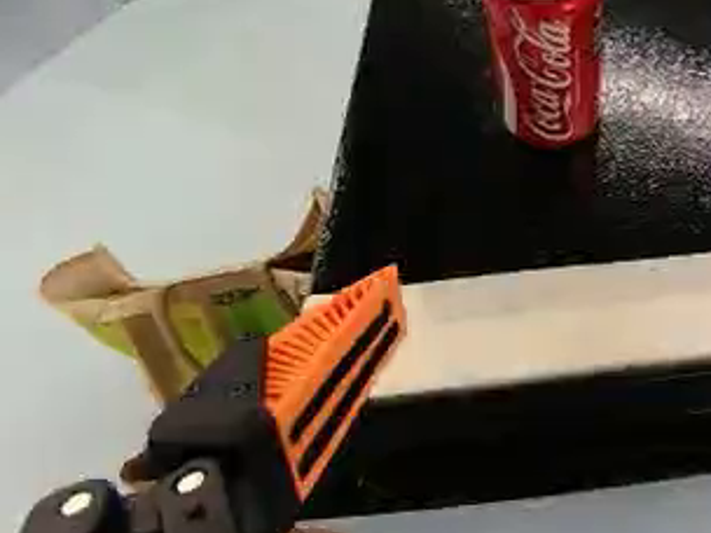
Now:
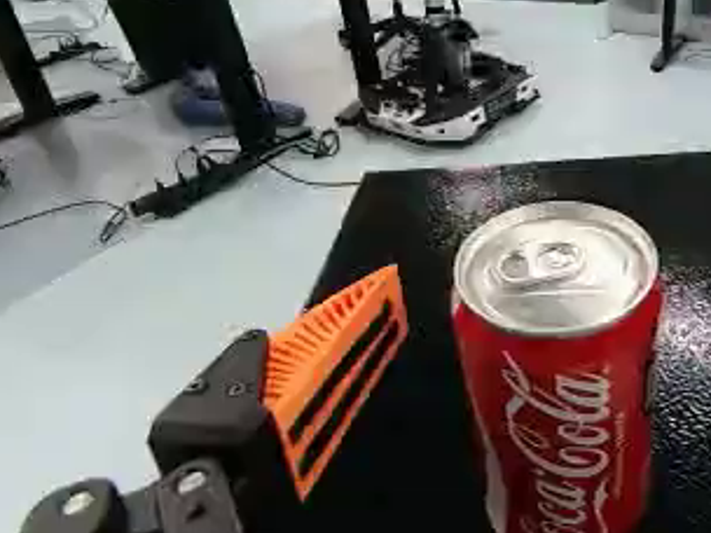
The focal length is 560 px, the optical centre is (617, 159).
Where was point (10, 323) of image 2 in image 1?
[61, 70]
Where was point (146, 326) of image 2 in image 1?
[186, 72]
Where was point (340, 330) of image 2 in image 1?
on the gripper
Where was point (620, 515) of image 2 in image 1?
[581, 120]
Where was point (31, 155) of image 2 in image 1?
out of view
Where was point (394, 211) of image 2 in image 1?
out of view
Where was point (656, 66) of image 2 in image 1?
out of view
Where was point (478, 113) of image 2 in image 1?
out of view
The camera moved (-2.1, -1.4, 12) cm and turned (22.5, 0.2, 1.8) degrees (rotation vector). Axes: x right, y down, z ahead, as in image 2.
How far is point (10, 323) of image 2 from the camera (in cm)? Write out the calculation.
In image 1: (61, 70)
Lens distortion: too large to triangulate
Estimated depth ≈ 129.0 cm
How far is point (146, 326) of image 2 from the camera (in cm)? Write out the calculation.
In image 1: (186, 72)
Lens distortion: too large to triangulate
Estimated depth ≈ 130.1 cm
